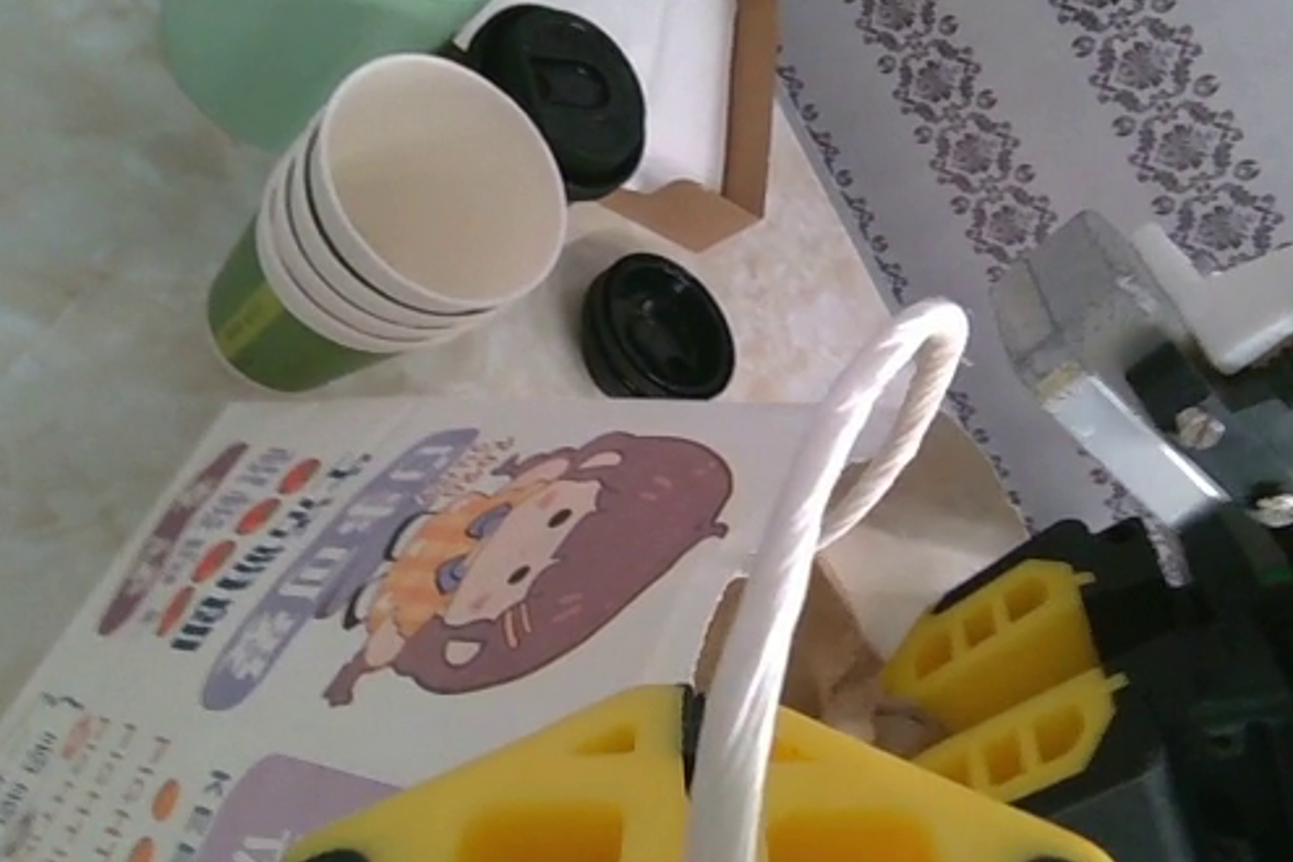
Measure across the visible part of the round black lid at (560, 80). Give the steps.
Actual span ≈ 8.5 cm
Edges: (505, 10), (633, 172)
Apparent span = √((633 - 505)² + (172 - 10)²) = 206 px
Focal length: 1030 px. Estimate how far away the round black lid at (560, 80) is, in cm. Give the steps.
Distance from the camera = focal length · actual span / apparent span = 1030 · 8.5 / 206 = 42.5 cm
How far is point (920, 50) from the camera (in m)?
0.751
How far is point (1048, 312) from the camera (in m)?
0.155
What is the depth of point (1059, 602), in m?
0.198
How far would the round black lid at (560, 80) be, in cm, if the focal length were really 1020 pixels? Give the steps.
Distance from the camera = focal length · actual span / apparent span = 1020 · 8.5 / 206 = 42.1 cm
